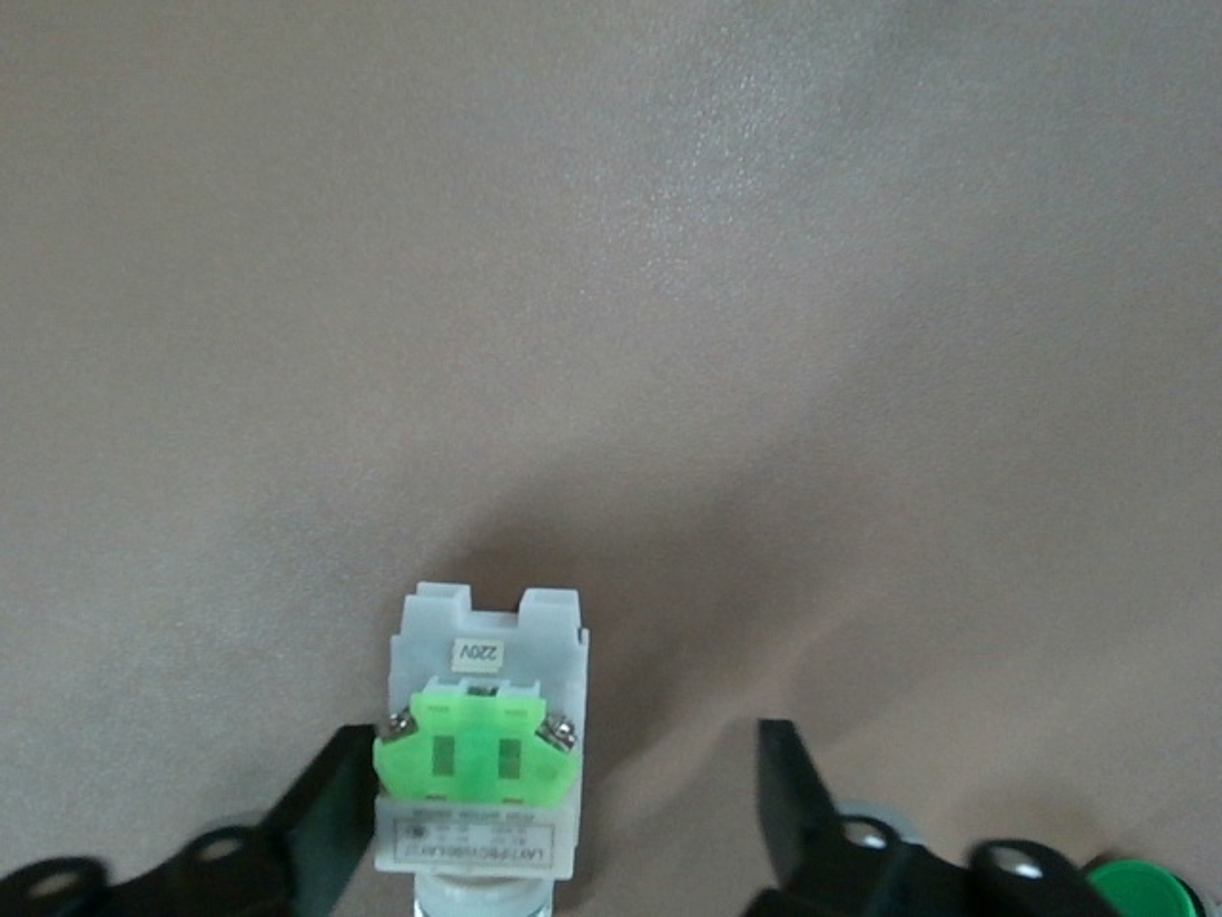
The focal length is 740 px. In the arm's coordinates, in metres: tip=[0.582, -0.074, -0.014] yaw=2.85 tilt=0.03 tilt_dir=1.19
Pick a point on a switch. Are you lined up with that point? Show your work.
Switch: pixel (478, 755)
Spot straight below the gripper: (570, 746)
Gap right in the picture ≈ -0.014 m
Gap up in the picture ≈ 0.015 m
Picture right, in the arm's axes = (cos(yaw), sin(yaw)) = (cos(2.85), sin(2.85)) = (-0.958, 0.287)
Picture up, in the arm's axes = (-sin(yaw), cos(yaw)) = (-0.287, -0.958)
Move = gap right × picture right + gap up × picture up = -0.014 × (-0.958, 0.287) + 0.015 × (-0.287, -0.958) = (0.009, -0.018) m
Target = tip + move = (0.582, -0.074) + (0.009, -0.018) = (0.591, -0.092) m
Distance to move = √(0.009² + (-0.018)²) = 0.02012 m
Lined up (within 0.02 m)? 0.02012 ≥ 0.02, so no
